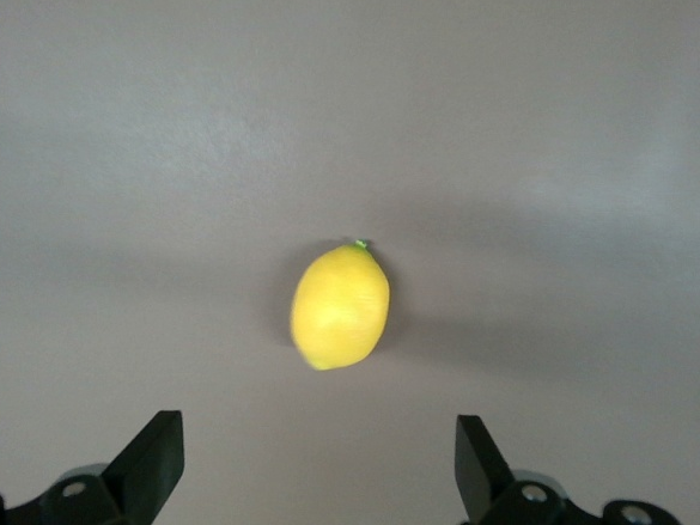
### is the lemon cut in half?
no, it's whole

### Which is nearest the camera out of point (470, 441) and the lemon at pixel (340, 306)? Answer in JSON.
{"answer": "point (470, 441)"}

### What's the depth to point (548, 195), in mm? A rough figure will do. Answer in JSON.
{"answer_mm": 330}

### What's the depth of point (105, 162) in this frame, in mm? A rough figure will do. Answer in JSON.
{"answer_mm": 329}

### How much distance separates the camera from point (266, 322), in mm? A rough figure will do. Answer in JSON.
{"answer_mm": 350}

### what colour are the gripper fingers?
black

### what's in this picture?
a yellow lemon sits alone on a plain grey surface, with two black gripper fingers at the bottom of the view.

